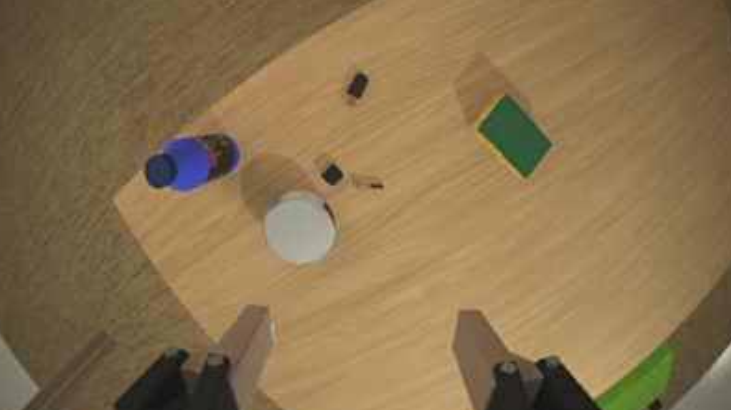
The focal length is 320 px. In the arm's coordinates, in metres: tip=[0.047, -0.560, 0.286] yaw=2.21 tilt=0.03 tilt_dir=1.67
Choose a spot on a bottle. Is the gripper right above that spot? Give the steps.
Bottle: at (192, 162)
Spot straight below the gripper: (360, 186)
Offset right in the image ≈ -0.158 m
Offset up in the image ≈ 0.043 m
Image right, in the arm's axes = (cos(yaw), sin(yaw)) = (cos(2.21), sin(2.21)) = (-0.597, 0.803)
Image up, in the arm's axes = (-sin(yaw), cos(yaw)) = (-0.803, -0.597)
Move = offset right × image right + offset up × image up = -0.158 × (-0.597, 0.803) + 0.043 × (-0.803, -0.597) = (0.060, -0.153) m
New position = tip + move = (0.047, -0.560) + (0.060, -0.153) = (0.107, -0.713) m
Distance to move = √(0.060² + (-0.153)²) = 0.164 m
Lined up (within 0.02 m)? 0.164 ≥ 0.02, so no
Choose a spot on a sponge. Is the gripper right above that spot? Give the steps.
Sponge: at (511, 136)
Spot straight below the gripper: (360, 186)
Offset right in the image ≈ 0.172 m
Offset up in the image ≈ 0.069 m
Image right, in the arm's axes = (cos(yaw), sin(yaw)) = (cos(2.21), sin(2.21)) = (-0.597, 0.803)
Image up, in the arm's axes = (-sin(yaw), cos(yaw)) = (-0.803, -0.597)
Move = offset right × image right + offset up × image up = 0.172 × (-0.597, 0.803) + 0.069 × (-0.803, -0.597) = (-0.158, 0.097) m
New position = tip + move = (0.047, -0.560) + (-0.158, 0.097) = (-0.111, -0.463) m
Distance to move = √((-0.158)² + 0.097²) = 0.185 m
Lined up (within 0.02 m)? 0.185 ≥ 0.02, so no
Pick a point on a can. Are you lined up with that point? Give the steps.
Can: at (299, 227)
Spot straight below the gripper: (360, 186)
Offset right in the image ≈ -0.070 m
Offset up in the image ≈ -0.042 m
Image right, in the arm's axes = (cos(yaw), sin(yaw)) = (cos(2.21), sin(2.21)) = (-0.597, 0.803)
Image up, in the arm's axes = (-sin(yaw), cos(yaw)) = (-0.803, -0.597)
Move = offset right × image right + offset up × image up = -0.070 × (-0.597, 0.803) + (-0.042) × (-0.803, -0.597) = (0.076, -0.031) m
New position = tip + move = (0.047, -0.560) + (0.076, -0.031) = (0.123, -0.591) m
Distance to move = √(0.076² + (-0.031)²) = 0.082 m
Lined up (within 0.02 m)? 0.082 ≥ 0.02, so no
